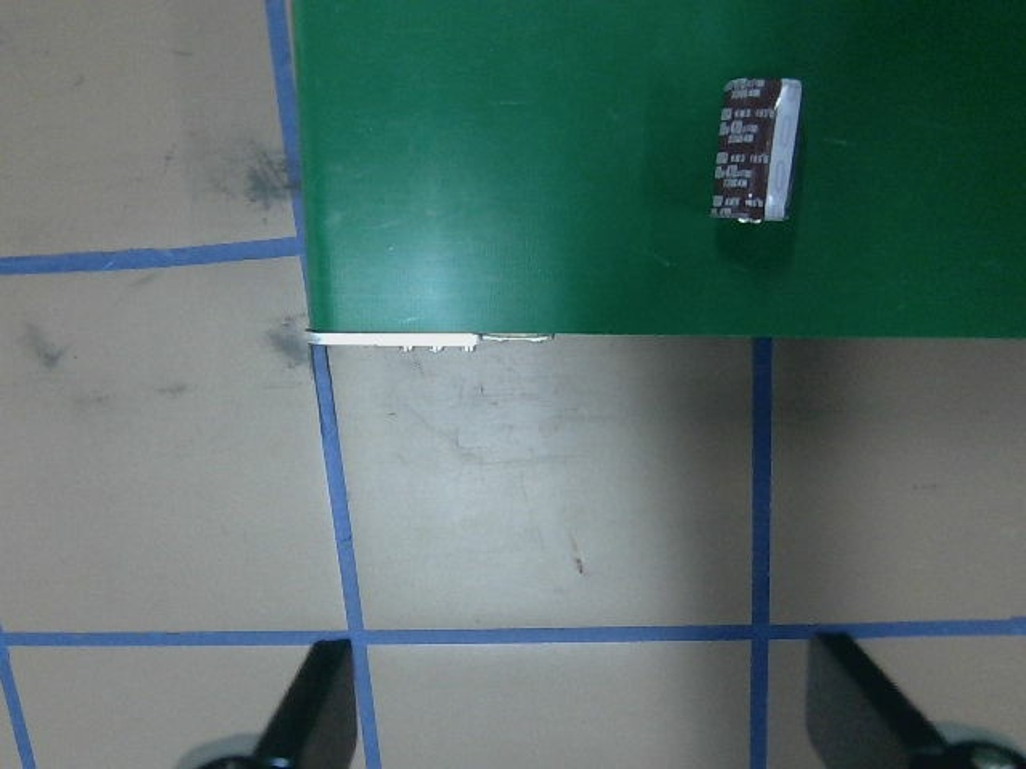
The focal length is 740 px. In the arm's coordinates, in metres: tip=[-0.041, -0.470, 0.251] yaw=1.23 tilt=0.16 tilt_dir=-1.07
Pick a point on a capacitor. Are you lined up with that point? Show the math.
Capacitor: at (754, 148)
Spot straight below the gripper: (587, 390)
Offset right in the picture ≈ 0.066 m
Offset up in the picture ≈ 0.119 m
Picture right, in the arm's axes = (cos(yaw), sin(yaw)) = (cos(1.23), sin(1.23)) = (0.334, 0.942)
Picture up, in the arm's axes = (-sin(yaw), cos(yaw)) = (-0.942, 0.334)
Move = offset right * picture right + offset up * picture up = 0.066 * (0.334, 0.942) + 0.119 * (-0.942, 0.334) = (-0.090, 0.102) m
New position = tip + move = (-0.041, -0.470) + (-0.090, 0.102) = (-0.131, -0.368) m
Length of the move = sqrt((-0.090)^2 + 0.102^2) = 0.136 m
Lined up (within 0.02 m)? 0.136 >= 0.02, so no
